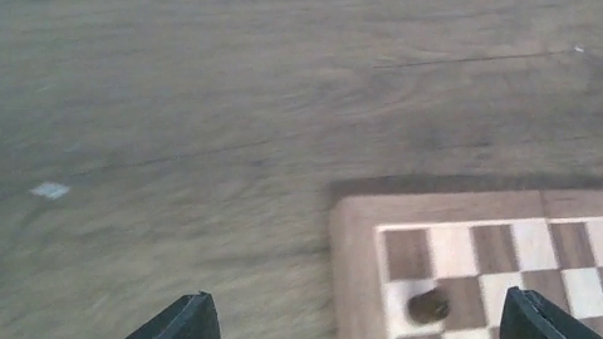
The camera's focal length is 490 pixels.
Question: How much further along its pointing direction must the tool tip go to reach the level of the dark brown pawn at (x=430, y=306)? Report lengths in centimeters. Answer in JSON.
Answer: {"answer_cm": 13.3}

Question: In the left-right direction, how far is the board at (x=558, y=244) from the fingers? Report lengths in centimeters. Answer in JSON. Use signs: + is right.
Answer: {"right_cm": 13.3}

Question: What's the lateral misalignment of the dark brown pawn at (x=430, y=306) relative to the jaws? Report lengths in centimeters. Answer in JSON. Positive means right.
Answer: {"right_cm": 3.9}

